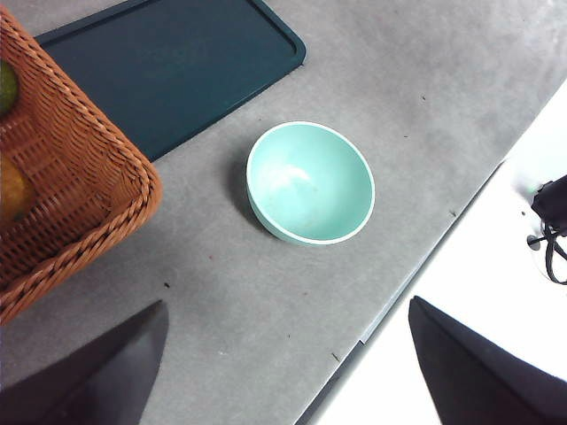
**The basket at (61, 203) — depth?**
Roughly 32.9 centimeters.

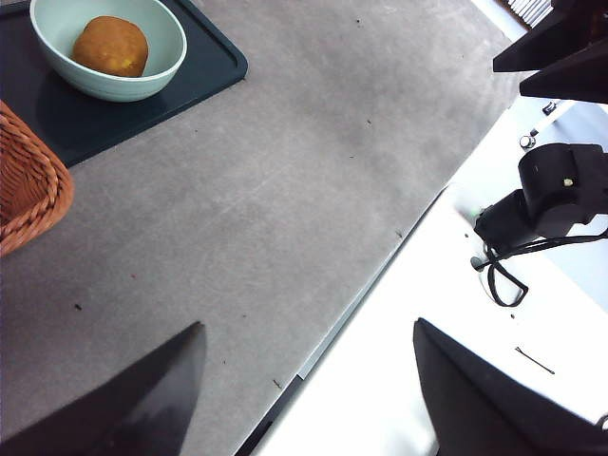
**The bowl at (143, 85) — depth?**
Roughly 35.4 centimeters.

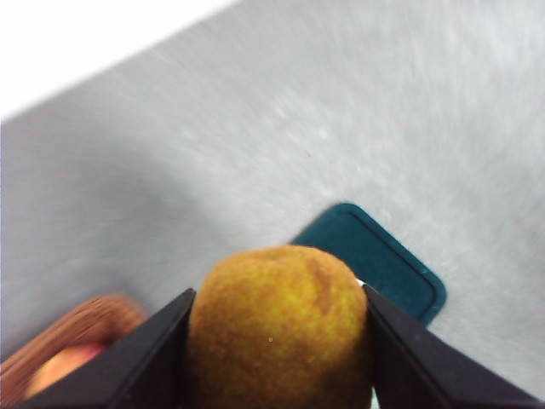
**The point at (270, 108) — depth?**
Roughly 53.5 centimeters.

